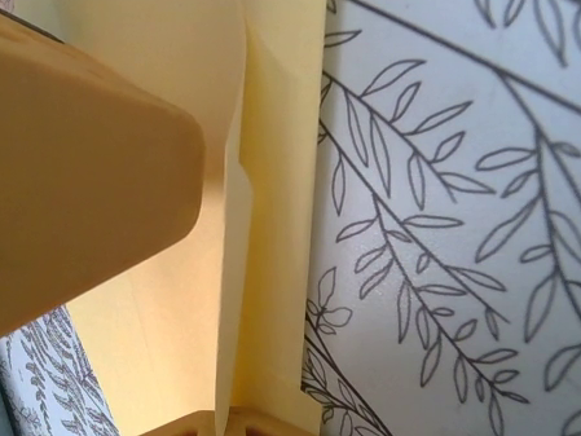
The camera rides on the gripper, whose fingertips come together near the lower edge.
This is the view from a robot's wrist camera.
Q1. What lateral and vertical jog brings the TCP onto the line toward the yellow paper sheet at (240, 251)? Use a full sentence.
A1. You point straight at the yellow paper sheet at (240, 251) after moving 0.3 cm to the right and 3.7 cm up.

